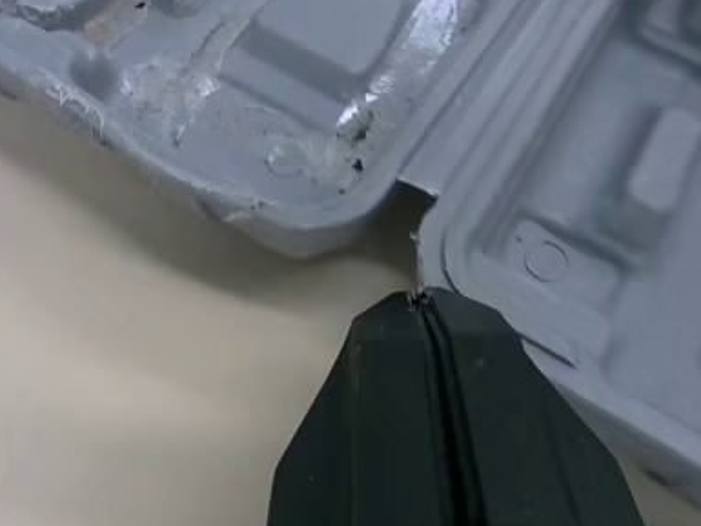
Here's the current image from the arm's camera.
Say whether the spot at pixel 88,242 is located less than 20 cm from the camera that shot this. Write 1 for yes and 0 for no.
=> 1
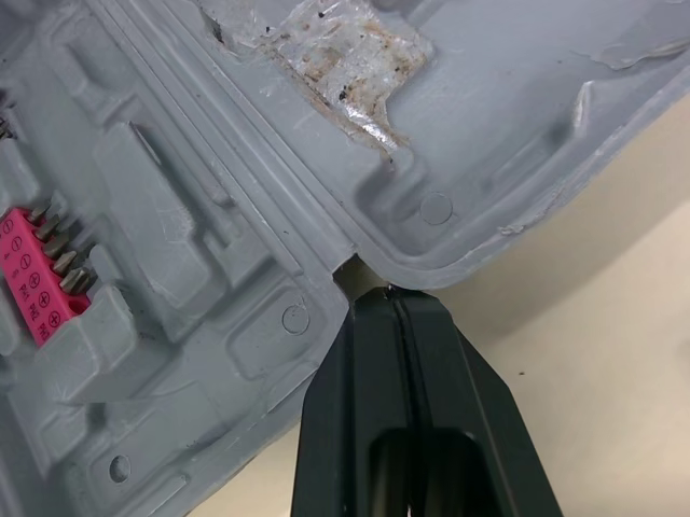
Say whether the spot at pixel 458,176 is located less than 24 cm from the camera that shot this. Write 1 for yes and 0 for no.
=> 1
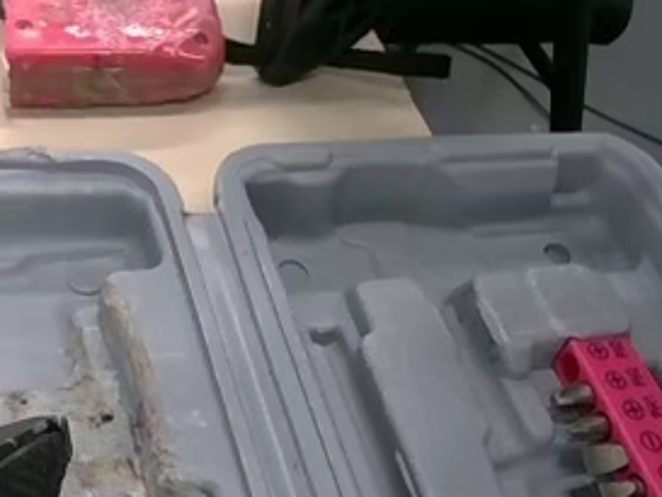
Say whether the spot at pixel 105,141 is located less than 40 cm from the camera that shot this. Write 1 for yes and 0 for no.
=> 1
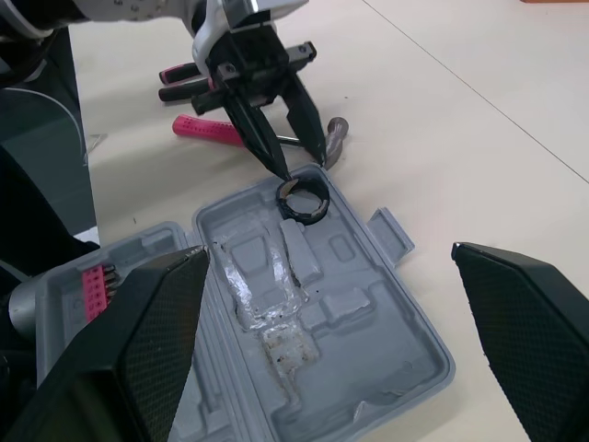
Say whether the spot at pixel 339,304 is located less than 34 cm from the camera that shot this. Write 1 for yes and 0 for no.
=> 1
